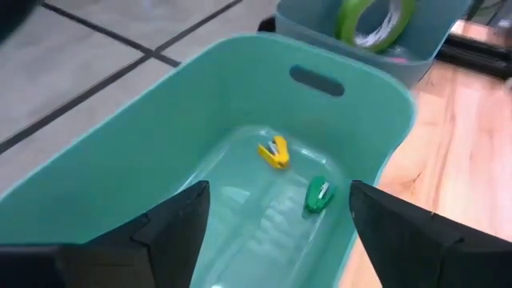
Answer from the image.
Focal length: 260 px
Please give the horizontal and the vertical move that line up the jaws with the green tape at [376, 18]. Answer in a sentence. Lining up the fingers on the green tape at [376, 18] means moving them 190 millimeters right and 111 millimeters up.
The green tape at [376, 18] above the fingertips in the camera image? Yes.
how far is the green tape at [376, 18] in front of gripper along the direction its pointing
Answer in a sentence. For the fingertips to be even with the green tape at [376, 18], the arm must advance 388 millimeters.
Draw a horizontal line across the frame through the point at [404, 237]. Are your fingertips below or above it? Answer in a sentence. In the frame, the fingertips are above the point at [404, 237].
